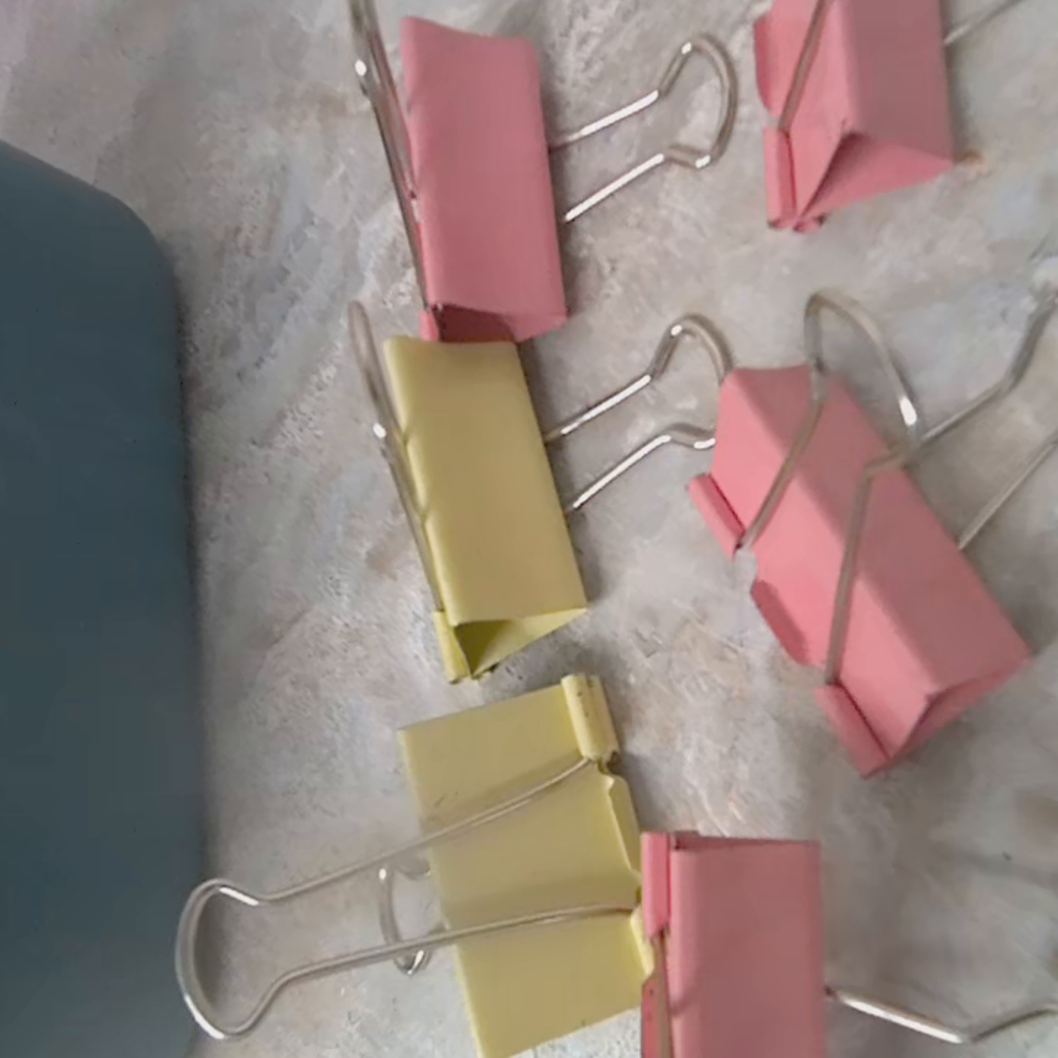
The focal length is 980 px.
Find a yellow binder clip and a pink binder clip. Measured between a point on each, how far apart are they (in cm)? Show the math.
Yellow binder clip: at (529, 848), depth ≈ 15.7 cm
Pink binder clip: at (461, 116), depth ≈ 17.2 cm
Difference across the image ≈ 11.7 cm
Depth difference = 17.2 - 15.7 = 1.5 cm
Total distance = sqrt(difference across the image^2 + depth difference^2) = sqrt(11.7^2 + 1.5^2) = 11.8 cm
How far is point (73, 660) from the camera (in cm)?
20.9
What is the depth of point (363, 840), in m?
0.206
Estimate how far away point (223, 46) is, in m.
0.252
